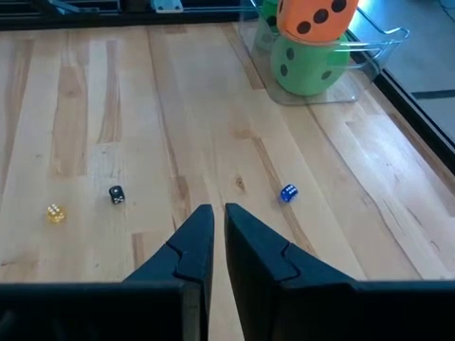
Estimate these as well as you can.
Prompt: Looking at a see-through print of this image from the printed side, is the orange die seen at (314,20) to the right or left of the tiny yellow die seen at (55,211)?
(a) right
(b) left
Response: a

Prompt: If you listed the objects in the order a Hebrew reader scans a line, which comes first, the orange die seen at (314,20) or the tiny yellow die seen at (55,211)?
(a) the orange die
(b) the tiny yellow die
Response: a

Prompt: If a printed copy of the photo were rotated by 180 degrees once, where would the small die seen at (116,192) be, right or left?
(a) right
(b) left
Response: a

Prompt: To lose sight of the small die seen at (116,192) as quickly as possible by panning, which way should the camera go, left or right?
(a) right
(b) left
Response: a

